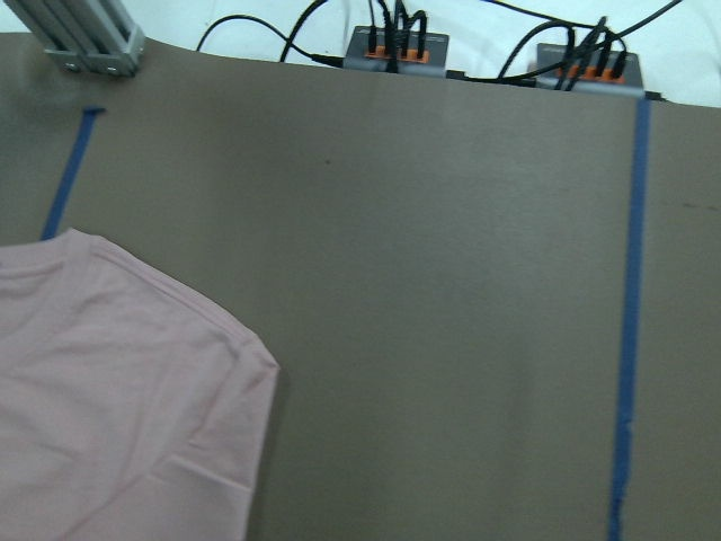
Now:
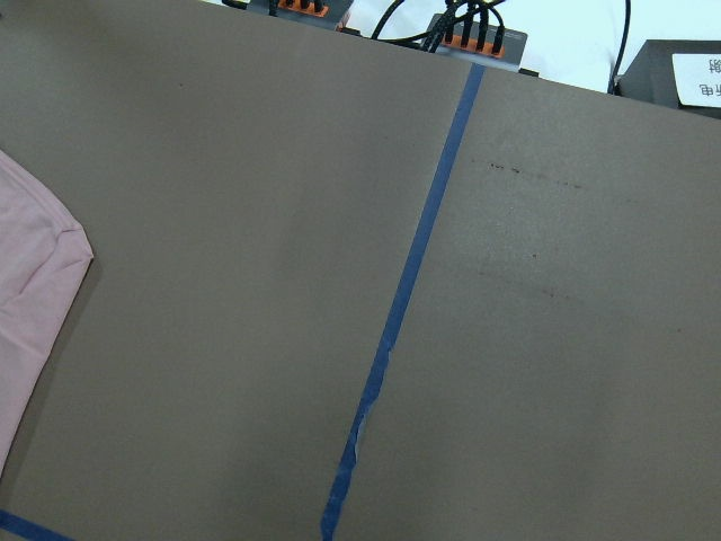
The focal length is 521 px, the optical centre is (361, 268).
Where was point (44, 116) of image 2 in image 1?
[182, 215]
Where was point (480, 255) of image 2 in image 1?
[700, 304]
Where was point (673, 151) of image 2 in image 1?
out of view
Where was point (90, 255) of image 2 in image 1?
[275, 365]
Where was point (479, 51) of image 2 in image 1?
[598, 78]
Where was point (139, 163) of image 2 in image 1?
[303, 255]
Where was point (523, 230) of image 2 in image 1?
out of view
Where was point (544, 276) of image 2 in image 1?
out of view
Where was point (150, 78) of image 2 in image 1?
[291, 158]
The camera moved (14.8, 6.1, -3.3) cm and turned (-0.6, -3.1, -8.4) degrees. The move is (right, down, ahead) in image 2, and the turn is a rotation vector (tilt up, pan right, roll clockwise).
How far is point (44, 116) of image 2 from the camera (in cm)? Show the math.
Match in image 1: (182, 215)
Lens distortion: small
Without the rotation = (182, 215) rotated by (0.6, 3.1, 8.4) degrees = (222, 187)
Disparity in x = 222 - 44 = 178 px
Pixels from centre = 222 - 361 = -139 px
Depth = (focal length · move right - pixels from centre · move ahead) / disparity = (521 · 14.8 - (-139) · (-3.3)) / 178 = (7710.8 - 458.7) / 178 = 7252.1 / 178 = 40.7 cm
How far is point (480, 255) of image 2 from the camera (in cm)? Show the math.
Match in image 1: (700, 304)
Lens distortion: small
Without the rotation = (700, 304) rotated by (0.6, 3.1, 8.4) degrees = (732, 353)
Disparity in x = 732 - 480 = 252 px
Pixels from centre = 732 - 361 = 371 px
Depth = (focal length · move right - pixels from centre · move ahead) / disparity = (521 · 14.8 - 371 · (-3.3)) / 252 = (7710.8 - (-1224.3)) / 252 = 8935.1 / 252 = 35.5 cm
